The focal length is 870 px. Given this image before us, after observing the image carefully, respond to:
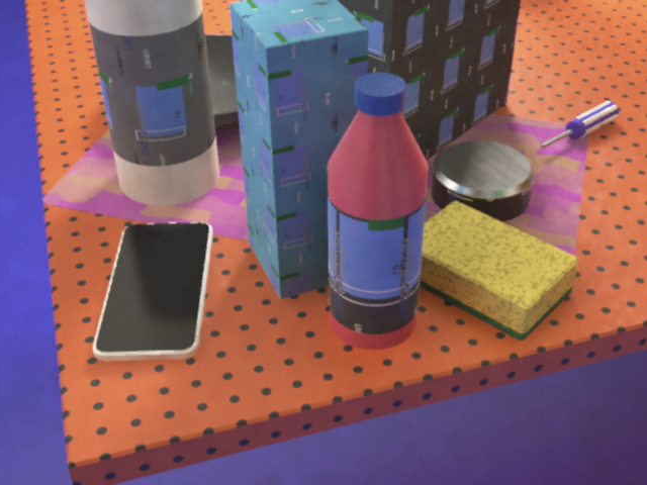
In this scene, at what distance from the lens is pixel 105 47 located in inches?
26.00

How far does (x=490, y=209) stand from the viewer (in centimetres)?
69.8

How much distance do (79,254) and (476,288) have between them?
0.314 metres

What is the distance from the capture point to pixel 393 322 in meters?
0.591

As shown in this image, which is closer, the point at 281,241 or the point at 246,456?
the point at 281,241

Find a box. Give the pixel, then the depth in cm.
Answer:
(293, 126), 55.9 cm

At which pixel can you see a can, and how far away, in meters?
(483,179), 0.705 meters

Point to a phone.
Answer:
[156, 293]

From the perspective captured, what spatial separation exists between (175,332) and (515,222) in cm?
29.5

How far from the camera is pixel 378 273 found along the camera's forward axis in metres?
0.560

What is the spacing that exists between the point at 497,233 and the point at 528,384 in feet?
2.642

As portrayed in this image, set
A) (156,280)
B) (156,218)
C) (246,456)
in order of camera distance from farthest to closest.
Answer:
(246,456)
(156,218)
(156,280)

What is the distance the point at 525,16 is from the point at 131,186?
55.4 cm

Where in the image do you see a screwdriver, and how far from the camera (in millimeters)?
(587,122), 809 millimeters

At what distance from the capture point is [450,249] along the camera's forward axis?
63.6cm

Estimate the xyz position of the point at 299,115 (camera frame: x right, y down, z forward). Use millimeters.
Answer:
(-15, -81, 556)

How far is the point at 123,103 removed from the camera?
685 mm

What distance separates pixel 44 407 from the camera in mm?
1371

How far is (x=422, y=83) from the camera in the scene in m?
0.729

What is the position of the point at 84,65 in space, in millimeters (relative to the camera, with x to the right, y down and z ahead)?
(-260, -193, 949)

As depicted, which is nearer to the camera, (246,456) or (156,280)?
(156,280)
